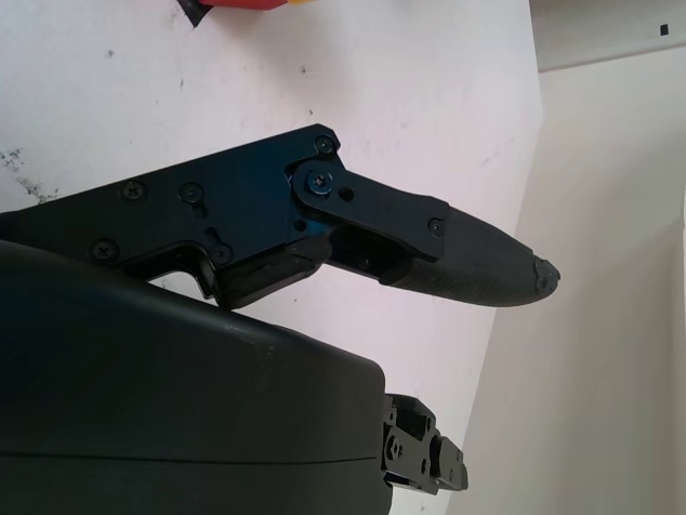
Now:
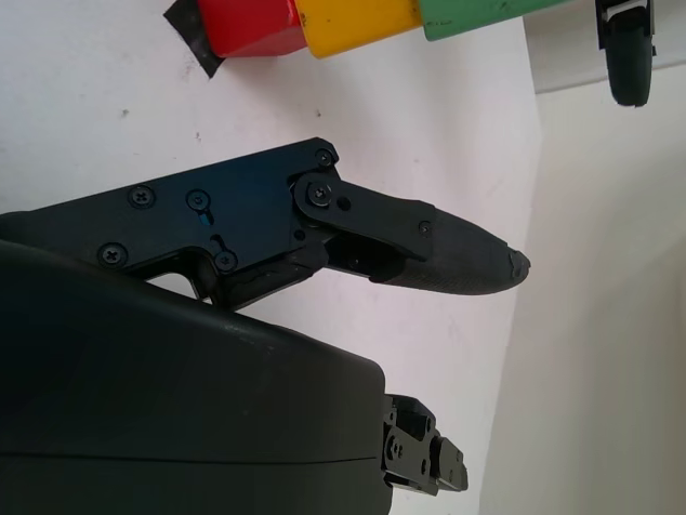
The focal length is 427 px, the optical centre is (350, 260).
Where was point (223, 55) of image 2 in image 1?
[209, 4]
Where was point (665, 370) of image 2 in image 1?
[651, 342]
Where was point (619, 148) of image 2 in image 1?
[619, 126]
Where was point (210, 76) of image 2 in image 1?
[194, 25]
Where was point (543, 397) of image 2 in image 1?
[531, 367]
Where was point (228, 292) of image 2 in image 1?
on the gripper
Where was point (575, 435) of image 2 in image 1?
[559, 402]
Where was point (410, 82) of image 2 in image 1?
[400, 46]
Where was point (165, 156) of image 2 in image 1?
[150, 98]
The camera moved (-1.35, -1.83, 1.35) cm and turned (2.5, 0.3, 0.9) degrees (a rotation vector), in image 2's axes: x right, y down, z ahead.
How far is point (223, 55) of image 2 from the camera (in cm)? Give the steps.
Same point in image 1: (209, 4)
Lens distortion: small
Corrected for the turn = (209, 4) rotated by (-2.5, -0.3, -0.9) degrees = (206, 30)
Disparity in y = 30 - 55 = -25 px
Pixels from centre = 30 - 260 = -230 px
Depth = (focal length * move down - pixels from centre * move ahead) / disparity = (427 * (-1.83) - (-230) * 1.35) / (-25) = (-781.41 - (-310.5)) / (-25) = -470.91 / (-25) = 18.8 cm
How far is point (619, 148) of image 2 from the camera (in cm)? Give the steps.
Same point in image 1: (619, 126)
Lens distortion: small
Corrected for the turn = (619, 126) rotated by (-2.5, -0.3, -0.9) degrees = (611, 142)
Disparity in x = 611 - 619 = -8 px, too small to triangulate
Depth by eye: about 107.1 cm
